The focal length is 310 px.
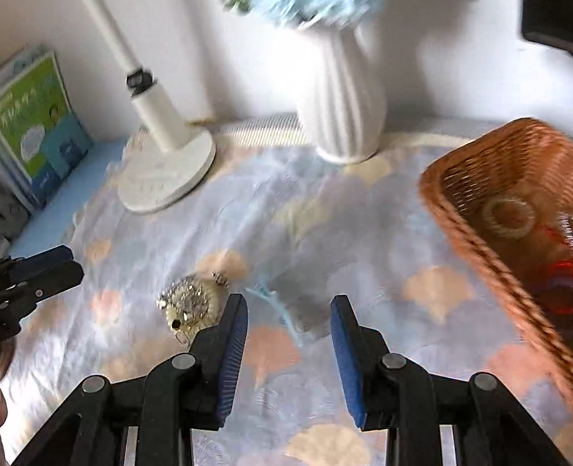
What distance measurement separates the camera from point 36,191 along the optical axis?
1.553ft

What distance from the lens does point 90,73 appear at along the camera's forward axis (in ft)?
1.422

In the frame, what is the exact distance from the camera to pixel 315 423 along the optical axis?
18.6cm

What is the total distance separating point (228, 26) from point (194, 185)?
211 millimetres

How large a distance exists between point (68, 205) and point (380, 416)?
58.1cm

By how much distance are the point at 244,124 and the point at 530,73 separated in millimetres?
387

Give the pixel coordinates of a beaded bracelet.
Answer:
(509,216)

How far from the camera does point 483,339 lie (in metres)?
0.187

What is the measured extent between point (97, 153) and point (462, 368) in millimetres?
700

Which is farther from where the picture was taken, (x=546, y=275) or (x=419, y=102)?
(x=419, y=102)

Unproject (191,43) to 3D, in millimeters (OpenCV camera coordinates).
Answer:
(-132, -261, 355)

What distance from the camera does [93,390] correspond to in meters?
0.059

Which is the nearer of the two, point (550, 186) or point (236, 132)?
point (550, 186)

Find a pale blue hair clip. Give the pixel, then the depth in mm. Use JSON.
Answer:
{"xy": [278, 309], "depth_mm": 249}

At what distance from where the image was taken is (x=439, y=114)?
1.108 feet

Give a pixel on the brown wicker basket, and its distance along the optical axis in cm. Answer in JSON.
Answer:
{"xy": [492, 236], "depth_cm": 21.2}

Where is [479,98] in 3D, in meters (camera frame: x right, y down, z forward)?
(0.238, -0.164, 0.299)

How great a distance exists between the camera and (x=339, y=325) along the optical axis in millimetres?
101

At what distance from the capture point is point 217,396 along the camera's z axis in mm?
67

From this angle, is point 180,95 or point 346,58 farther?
point 180,95

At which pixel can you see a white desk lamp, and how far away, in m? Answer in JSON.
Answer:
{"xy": [168, 171], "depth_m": 0.385}
